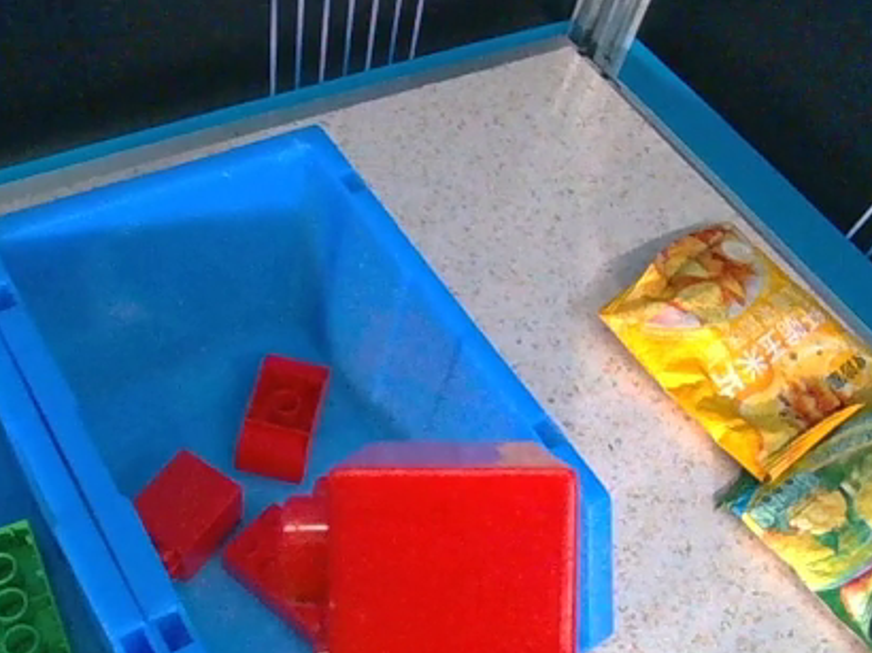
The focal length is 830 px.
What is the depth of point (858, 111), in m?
0.527
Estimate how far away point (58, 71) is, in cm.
45.1
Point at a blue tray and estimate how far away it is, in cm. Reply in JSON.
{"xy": [143, 294], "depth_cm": 35.8}
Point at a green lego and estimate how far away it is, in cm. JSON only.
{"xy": [15, 626], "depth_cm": 31.1}
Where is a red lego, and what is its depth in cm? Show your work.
Position in the image: (290, 390)
Edge pixels: (266, 474), (294, 361)
Apparent span = √((294 − 266)² + (474 − 361)²) = 116 px
Real span ≈ 5.6 cm
Depth = focal length × real span ÷ apparent span = 830 × 5.6 ÷ 116 = 40.1 cm
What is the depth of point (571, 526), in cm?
6.5
